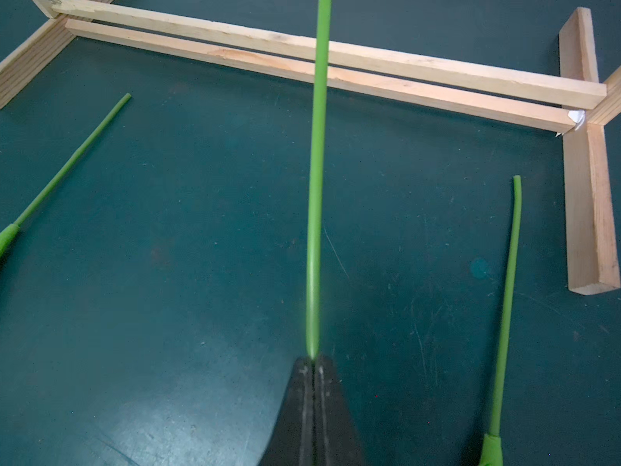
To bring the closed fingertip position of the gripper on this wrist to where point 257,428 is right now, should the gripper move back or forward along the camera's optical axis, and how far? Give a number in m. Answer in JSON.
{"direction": "forward", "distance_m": 0.072}

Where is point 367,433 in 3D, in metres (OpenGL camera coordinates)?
(0.035, -0.115, -0.164)

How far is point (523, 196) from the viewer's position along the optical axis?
0.723ft

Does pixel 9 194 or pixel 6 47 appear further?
pixel 6 47

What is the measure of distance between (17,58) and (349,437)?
0.486 metres

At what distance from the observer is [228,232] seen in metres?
0.223

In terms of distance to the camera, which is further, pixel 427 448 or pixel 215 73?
pixel 215 73

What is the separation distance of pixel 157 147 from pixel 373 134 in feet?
0.725

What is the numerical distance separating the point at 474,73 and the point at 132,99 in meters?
0.357

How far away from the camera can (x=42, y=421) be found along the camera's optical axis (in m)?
0.175

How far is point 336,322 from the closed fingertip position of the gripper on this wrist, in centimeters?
9.7

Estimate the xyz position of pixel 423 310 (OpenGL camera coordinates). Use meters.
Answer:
(0.080, -0.051, -0.190)

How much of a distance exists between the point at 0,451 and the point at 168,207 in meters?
0.183

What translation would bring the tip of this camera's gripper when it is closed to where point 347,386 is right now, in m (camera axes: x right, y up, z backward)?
(0.021, -0.045, -0.079)

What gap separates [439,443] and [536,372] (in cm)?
7.6

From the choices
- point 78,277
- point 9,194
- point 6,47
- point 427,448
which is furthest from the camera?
point 6,47

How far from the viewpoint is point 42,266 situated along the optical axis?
22.0 cm

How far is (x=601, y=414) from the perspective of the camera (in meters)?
0.161

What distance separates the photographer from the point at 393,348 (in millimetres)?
182

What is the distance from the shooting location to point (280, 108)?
0.279m

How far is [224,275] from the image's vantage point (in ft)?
0.684

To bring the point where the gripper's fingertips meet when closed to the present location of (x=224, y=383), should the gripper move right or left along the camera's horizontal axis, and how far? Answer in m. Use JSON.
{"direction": "left", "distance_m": 0.062}

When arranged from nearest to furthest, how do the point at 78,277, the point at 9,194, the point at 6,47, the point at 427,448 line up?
the point at 427,448, the point at 78,277, the point at 9,194, the point at 6,47

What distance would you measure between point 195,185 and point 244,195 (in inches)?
1.97

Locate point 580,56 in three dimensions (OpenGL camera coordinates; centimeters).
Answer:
(25.9, 15.8, -25.1)

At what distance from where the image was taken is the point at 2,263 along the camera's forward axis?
0.224 m

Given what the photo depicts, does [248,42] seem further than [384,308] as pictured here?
Yes
